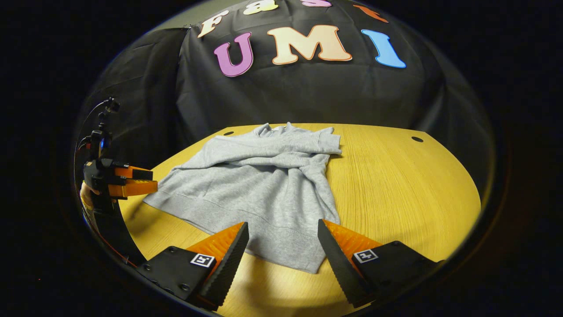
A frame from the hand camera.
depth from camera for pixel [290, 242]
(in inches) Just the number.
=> 5.2
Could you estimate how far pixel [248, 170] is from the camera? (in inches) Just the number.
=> 11.0
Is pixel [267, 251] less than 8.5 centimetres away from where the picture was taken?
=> Nope.
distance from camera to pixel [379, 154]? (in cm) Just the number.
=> 29.0
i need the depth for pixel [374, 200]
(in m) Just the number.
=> 0.177
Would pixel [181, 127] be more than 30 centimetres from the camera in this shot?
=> Yep.
